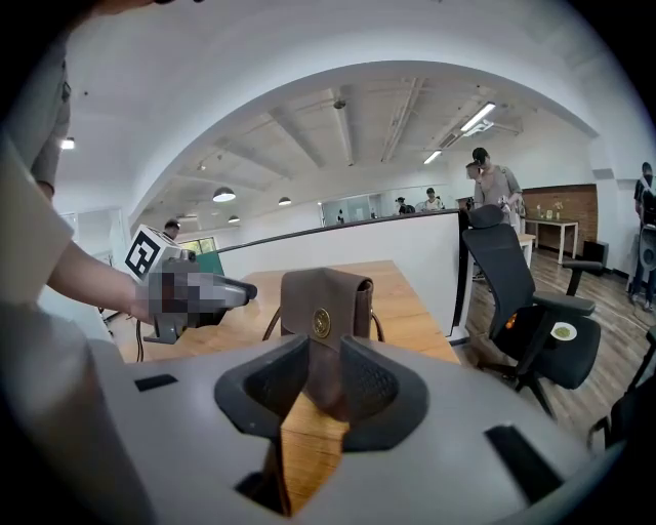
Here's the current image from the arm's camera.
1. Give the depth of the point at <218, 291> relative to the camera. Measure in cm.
17.8 centimetres
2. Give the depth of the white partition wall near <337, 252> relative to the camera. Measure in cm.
98.5 centimetres
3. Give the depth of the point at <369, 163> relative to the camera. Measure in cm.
547.9 centimetres
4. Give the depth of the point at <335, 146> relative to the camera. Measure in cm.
460.2 centimetres
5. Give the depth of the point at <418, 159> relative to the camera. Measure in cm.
511.9 centimetres
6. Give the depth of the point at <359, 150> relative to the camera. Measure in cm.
485.7 centimetres
